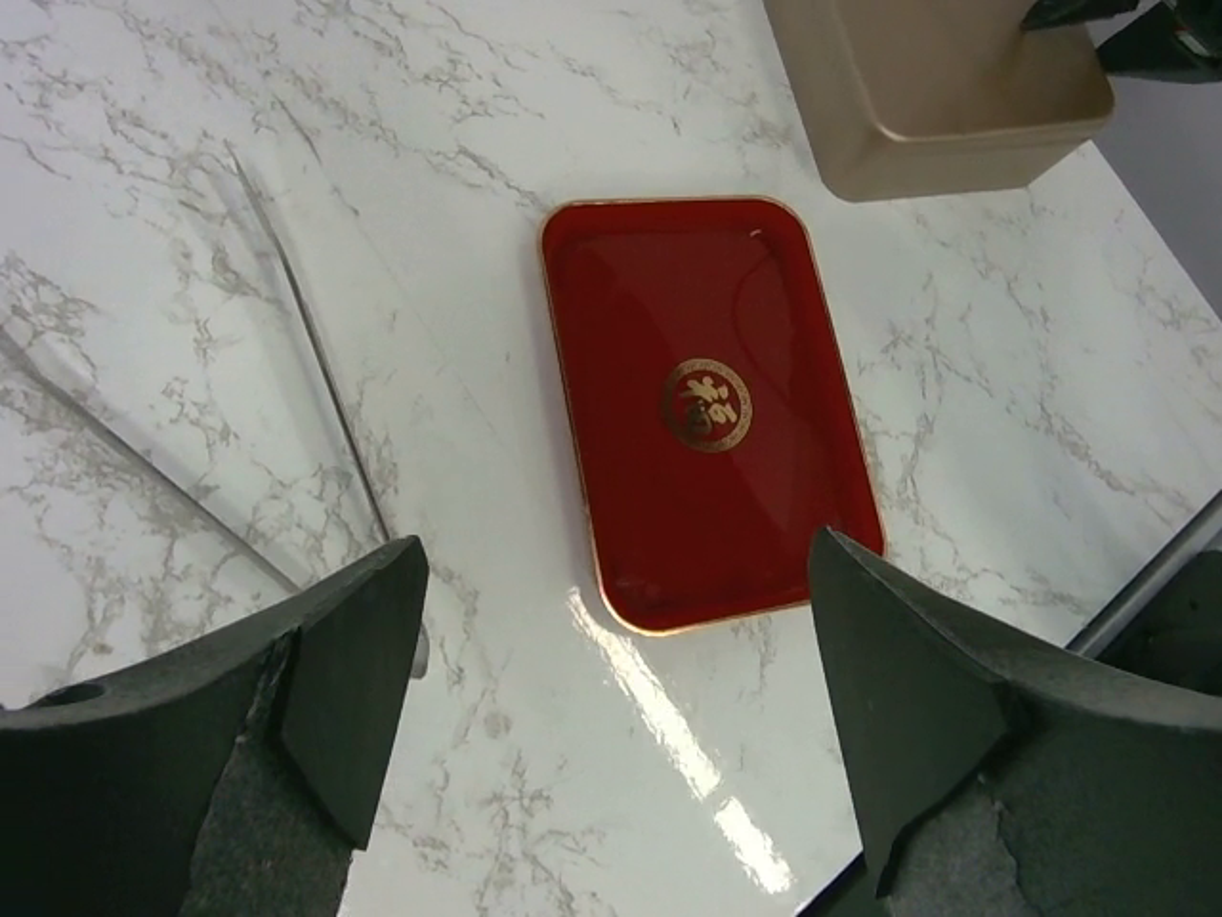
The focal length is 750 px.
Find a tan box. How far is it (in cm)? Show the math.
Pixel: (936, 77)
Edge pixels: (795, 101), (1114, 101)
Apparent size = 1114 − 795 = 319 px
True size ≈ 20.0 cm
Distance = focal length × true size ÷ apparent size = 750 × 20.0 ÷ 319 = 47.0 cm
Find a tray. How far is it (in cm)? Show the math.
Pixel: (659, 287)
Edge pixels: (669, 199), (752, 615)
Apparent size = √((752 − 669)² + (615 − 199)²) = 424 px
True size ≈ 23.9 cm
Distance = focal length × true size ÷ apparent size = 750 × 23.9 ÷ 424 = 42.3 cm
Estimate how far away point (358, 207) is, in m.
0.40
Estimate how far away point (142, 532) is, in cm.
33.9
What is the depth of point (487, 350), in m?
0.40
